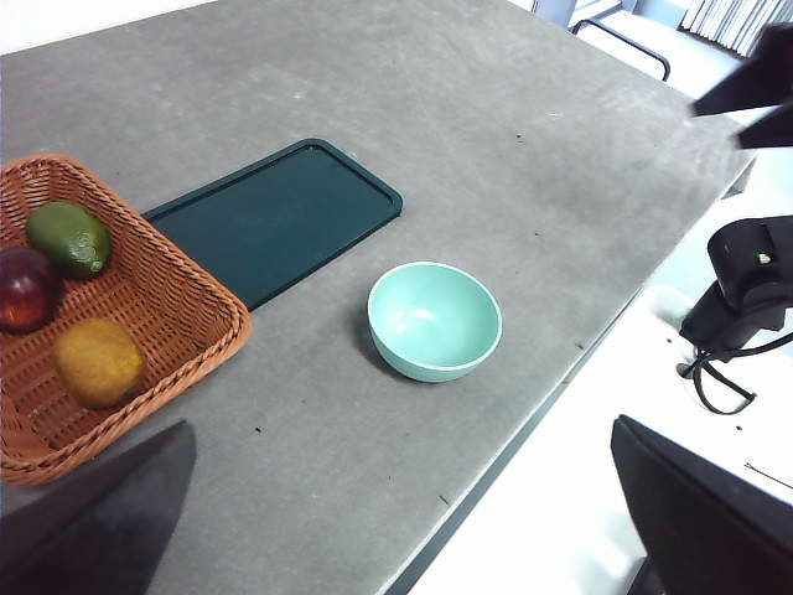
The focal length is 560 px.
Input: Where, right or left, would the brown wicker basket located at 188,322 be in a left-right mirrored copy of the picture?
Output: Right
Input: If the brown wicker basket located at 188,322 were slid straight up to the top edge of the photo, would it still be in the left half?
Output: Yes
